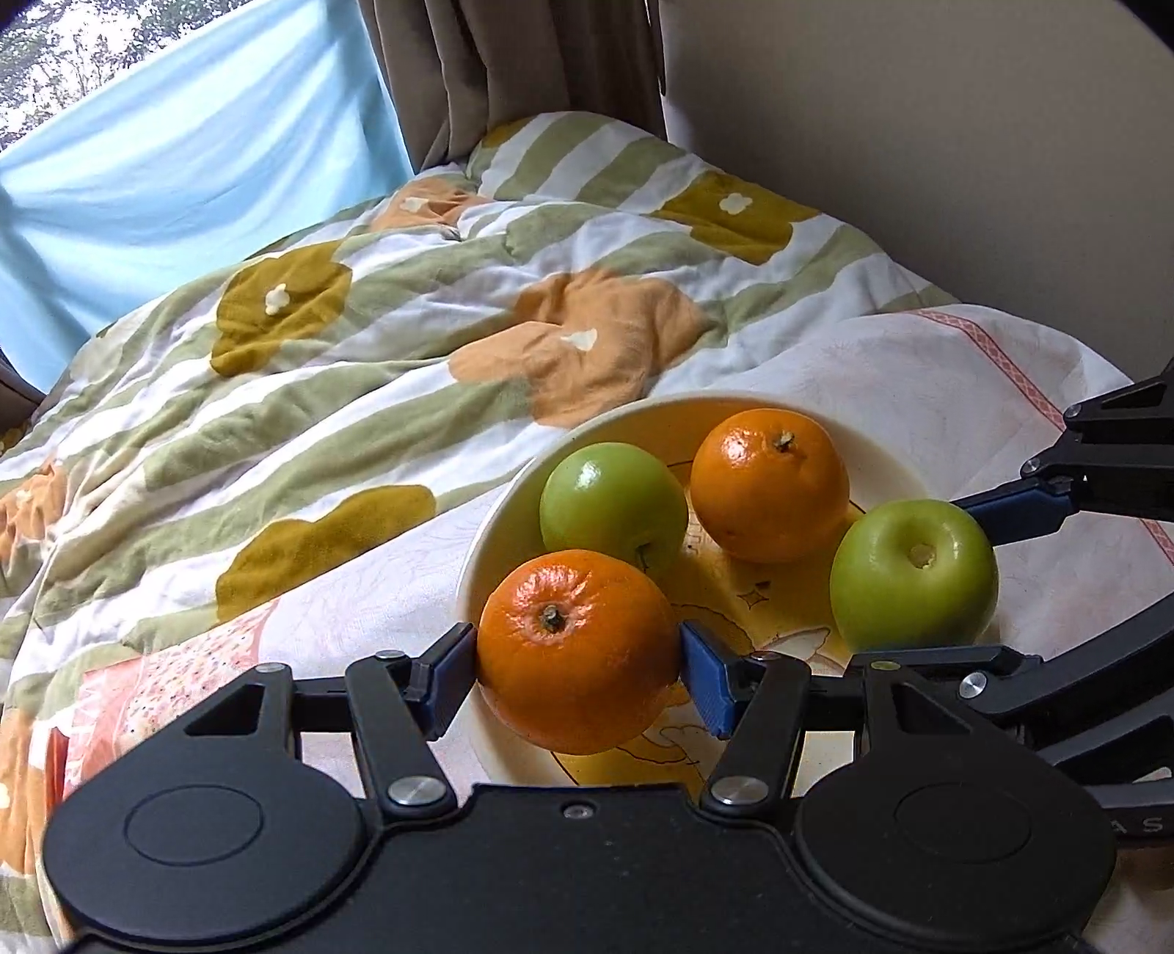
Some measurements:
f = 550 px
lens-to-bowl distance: 20.2cm.
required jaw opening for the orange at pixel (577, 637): 5.1cm.
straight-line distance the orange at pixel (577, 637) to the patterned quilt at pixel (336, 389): 56.9cm.
